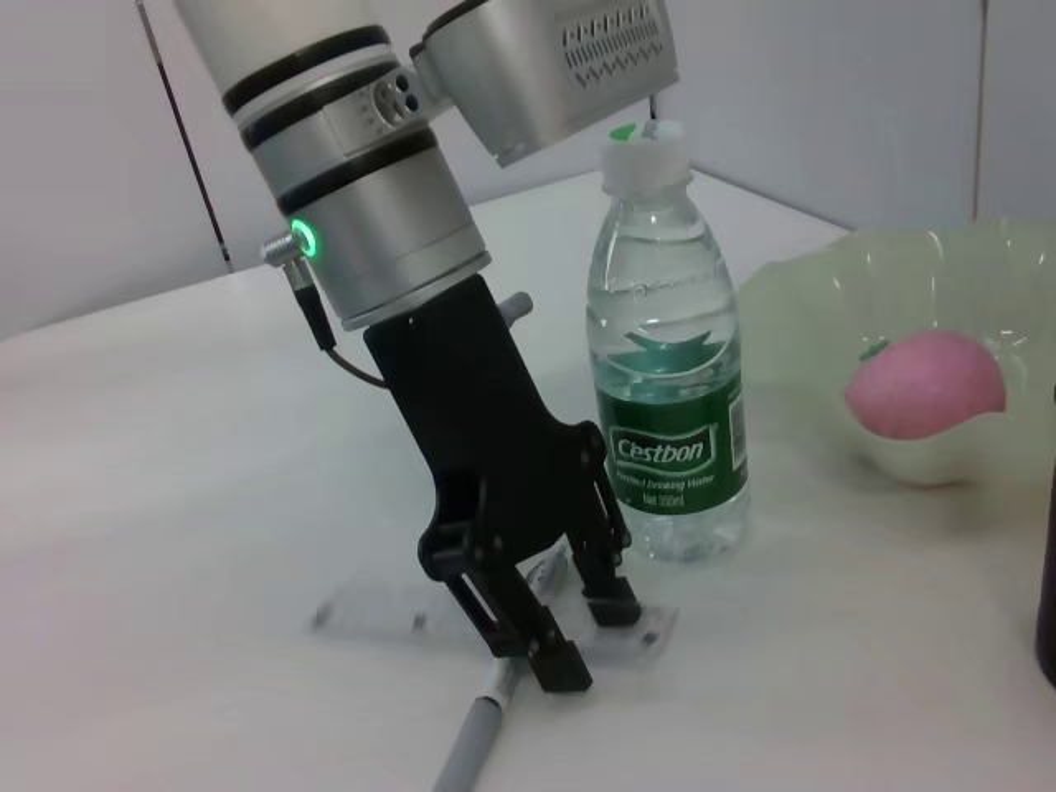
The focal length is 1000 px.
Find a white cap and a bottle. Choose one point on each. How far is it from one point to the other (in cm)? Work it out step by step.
White cap: at (644, 157), depth: about 34.9 cm
Bottle: at (662, 304), depth: about 37.0 cm
Offset across the image: about 5.0 cm
Depth offset = 37.0 - 34.9 = 2.1 cm
Total distance = sqrt(offset across the image^2 + depth offset^2) = sqrt(5.0^2 + 2.1^2) = 5.4 cm
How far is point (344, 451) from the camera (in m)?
0.557
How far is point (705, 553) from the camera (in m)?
0.421
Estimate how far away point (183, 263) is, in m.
0.869
